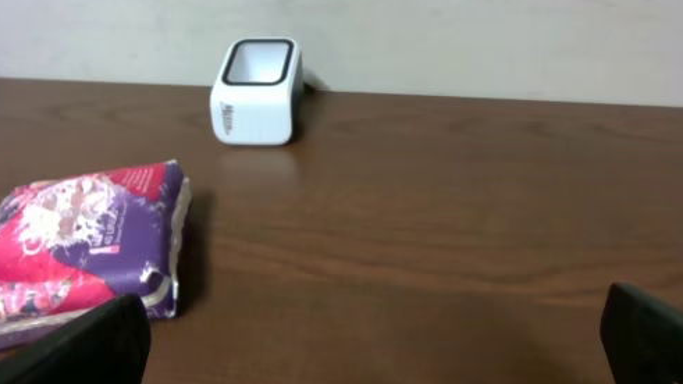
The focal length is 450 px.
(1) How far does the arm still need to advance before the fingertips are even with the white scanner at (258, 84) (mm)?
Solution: Roughly 387 millimeters.
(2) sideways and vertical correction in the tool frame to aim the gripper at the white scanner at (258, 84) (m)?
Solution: Left: 0.116 meters, then down: 0.045 meters.
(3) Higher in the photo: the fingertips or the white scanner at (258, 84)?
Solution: The white scanner at (258, 84).
